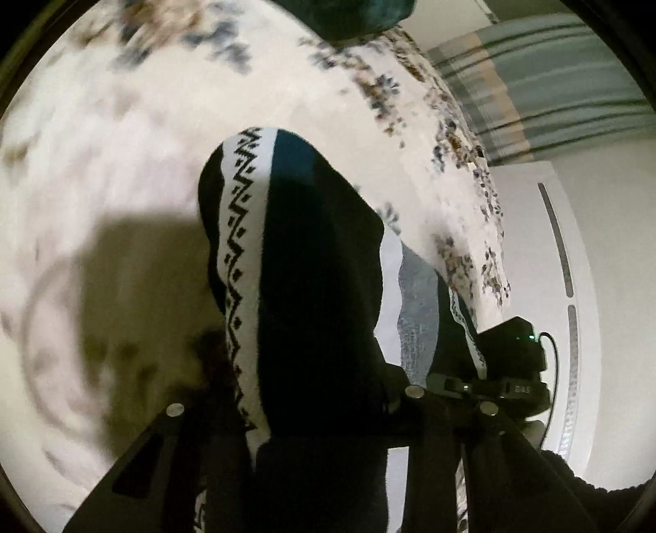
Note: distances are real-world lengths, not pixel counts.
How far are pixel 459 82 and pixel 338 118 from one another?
1.260 meters

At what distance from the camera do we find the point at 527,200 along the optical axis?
3.117 ft

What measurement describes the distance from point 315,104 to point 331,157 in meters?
0.063

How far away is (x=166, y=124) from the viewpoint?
10.6 cm

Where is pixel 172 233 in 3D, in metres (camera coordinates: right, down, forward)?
(-0.081, -0.023, 0.110)

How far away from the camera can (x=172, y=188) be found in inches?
4.36

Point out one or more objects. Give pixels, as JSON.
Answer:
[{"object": "small knitted garment", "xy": [311, 287]}, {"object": "white wall panel", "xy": [574, 287]}, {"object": "floral bedspread", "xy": [122, 143]}]

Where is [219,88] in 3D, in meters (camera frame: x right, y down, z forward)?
(-0.080, -0.138, 0.131)

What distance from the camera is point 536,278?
31.53 inches

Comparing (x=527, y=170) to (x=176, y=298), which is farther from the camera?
(x=527, y=170)

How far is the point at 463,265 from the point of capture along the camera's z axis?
1.406 feet

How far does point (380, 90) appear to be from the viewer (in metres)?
0.312

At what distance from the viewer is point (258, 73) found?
15.6cm

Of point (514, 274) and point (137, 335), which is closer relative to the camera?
point (137, 335)

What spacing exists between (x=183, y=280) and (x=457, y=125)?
2.855ft

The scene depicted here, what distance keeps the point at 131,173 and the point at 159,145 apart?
0.96 inches

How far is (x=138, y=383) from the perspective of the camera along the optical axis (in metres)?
0.087

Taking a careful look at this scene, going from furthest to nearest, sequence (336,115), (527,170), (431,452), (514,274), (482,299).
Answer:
(527,170) → (514,274) → (482,299) → (336,115) → (431,452)
